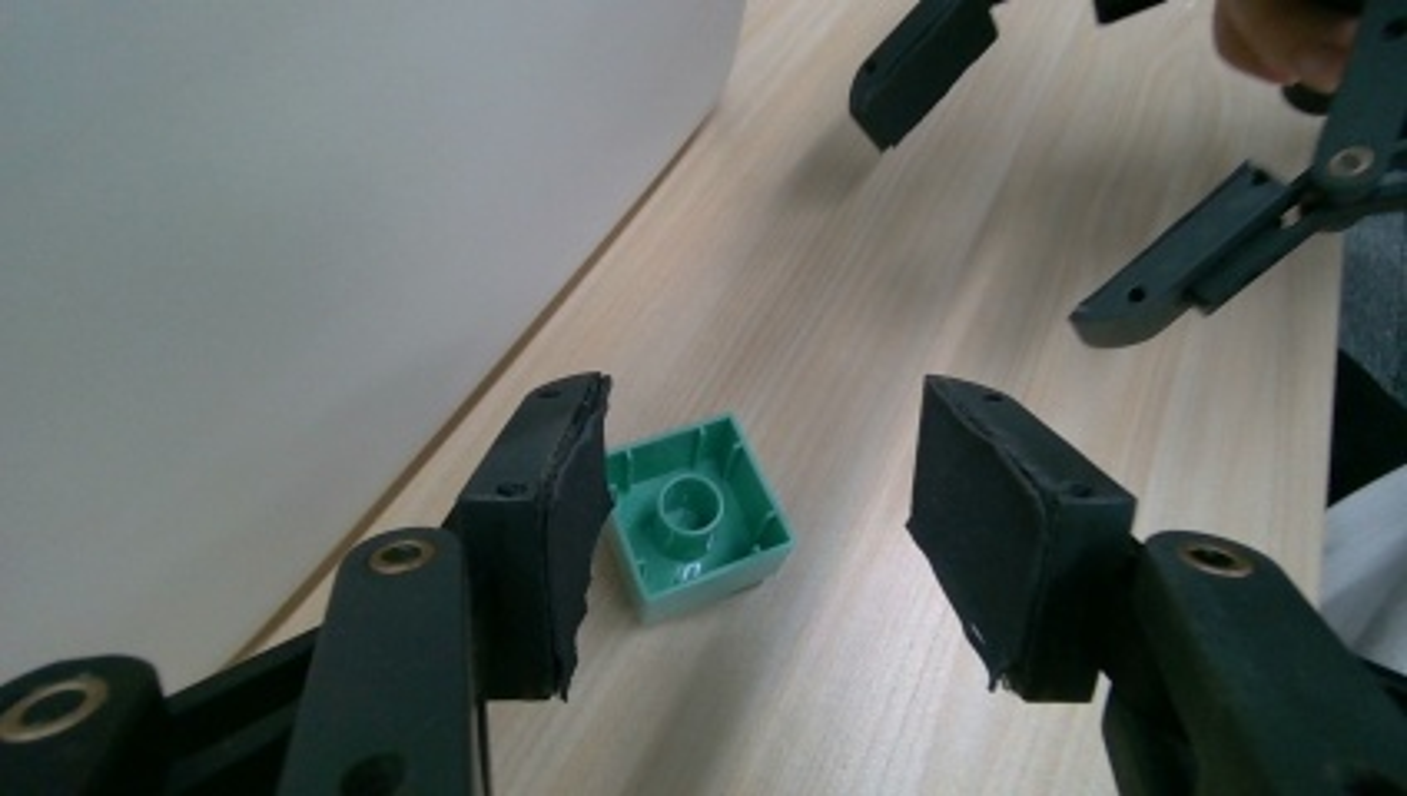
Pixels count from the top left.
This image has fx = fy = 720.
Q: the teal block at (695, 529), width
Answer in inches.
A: approximately 1.3 in
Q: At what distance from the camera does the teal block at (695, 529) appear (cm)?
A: approximately 15.1 cm
